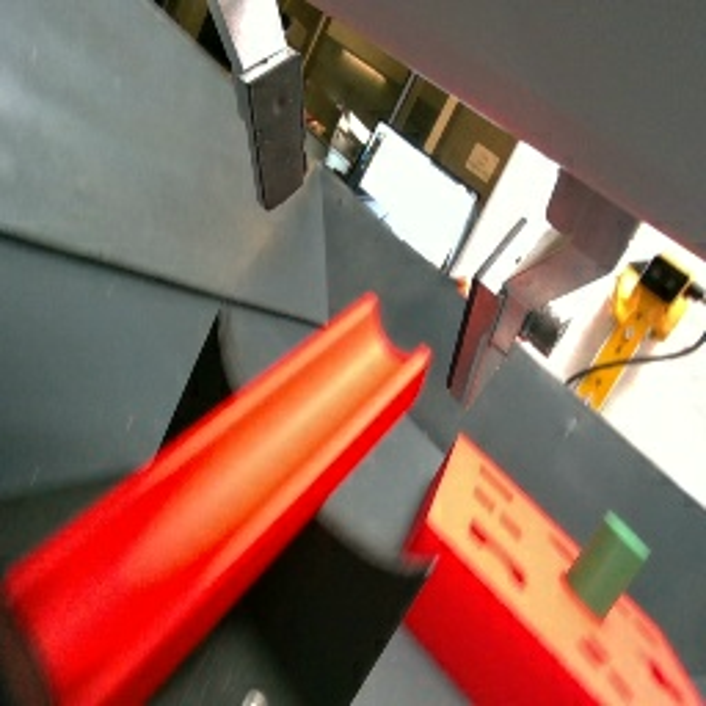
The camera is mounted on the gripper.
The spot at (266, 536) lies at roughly 0.13 m from the camera.
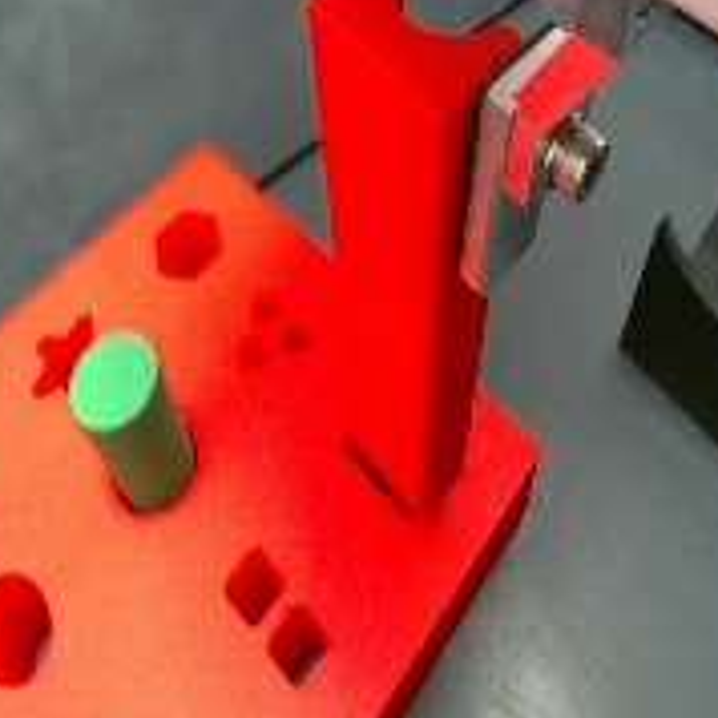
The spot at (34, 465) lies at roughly 0.28 m from the camera.
